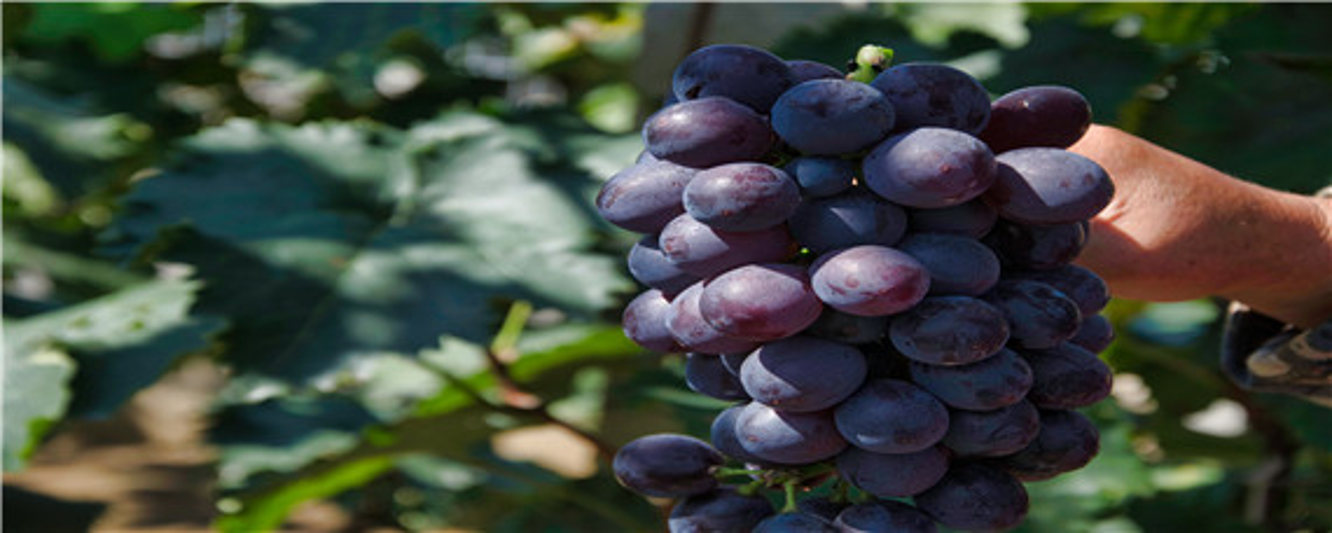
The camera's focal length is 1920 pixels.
**Need depth of the purple grape at (931, 169) from the camera. Give it in inches. Format: JSON**
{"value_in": 15.2}

**Can u tell how long the purple grape at (931, 169) is
Give it in inches. Format: JSON**
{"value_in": 1.0}

